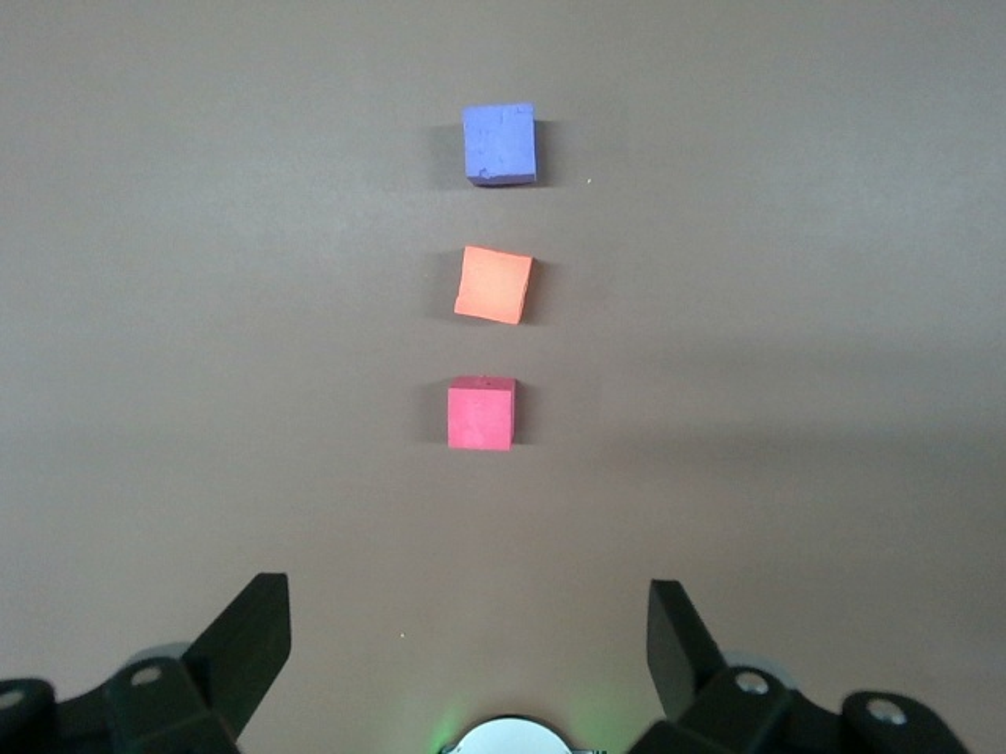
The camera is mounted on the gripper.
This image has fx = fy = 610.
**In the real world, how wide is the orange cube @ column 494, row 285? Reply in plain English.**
About 60 mm.

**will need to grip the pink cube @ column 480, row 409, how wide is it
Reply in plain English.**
I'd estimate 61 mm.

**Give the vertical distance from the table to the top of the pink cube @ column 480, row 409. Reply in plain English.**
Its top is 58 mm up.

